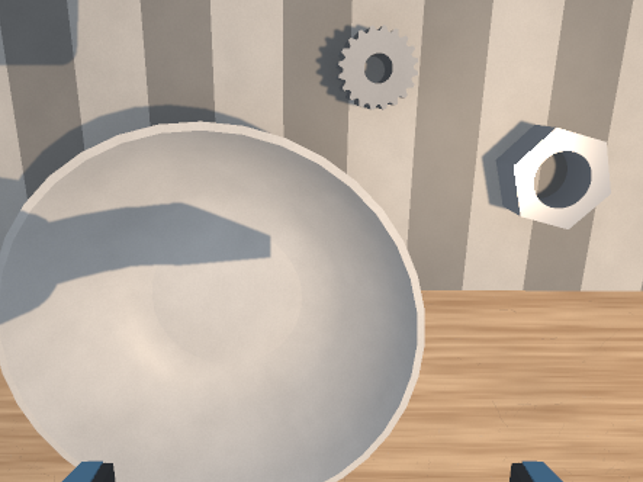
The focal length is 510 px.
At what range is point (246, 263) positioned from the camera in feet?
0.776

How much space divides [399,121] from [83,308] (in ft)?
0.539

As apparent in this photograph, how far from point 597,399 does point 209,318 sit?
0.207 metres

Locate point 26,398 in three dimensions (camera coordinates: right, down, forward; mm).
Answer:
(-121, 64, 204)

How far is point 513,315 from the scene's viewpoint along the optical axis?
0.835 feet

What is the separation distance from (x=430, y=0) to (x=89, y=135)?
0.157 metres

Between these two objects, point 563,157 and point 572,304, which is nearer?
point 563,157

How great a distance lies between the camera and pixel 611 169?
0.769ft

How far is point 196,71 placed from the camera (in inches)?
8.49

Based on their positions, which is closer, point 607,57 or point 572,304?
point 607,57

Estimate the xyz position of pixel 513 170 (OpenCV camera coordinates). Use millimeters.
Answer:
(80, -29, 213)

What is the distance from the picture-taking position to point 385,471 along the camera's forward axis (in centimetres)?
27.9

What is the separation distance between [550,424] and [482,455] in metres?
0.040

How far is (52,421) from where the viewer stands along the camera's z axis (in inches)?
8.29

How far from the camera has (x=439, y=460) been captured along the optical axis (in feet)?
0.912

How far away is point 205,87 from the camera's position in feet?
0.714
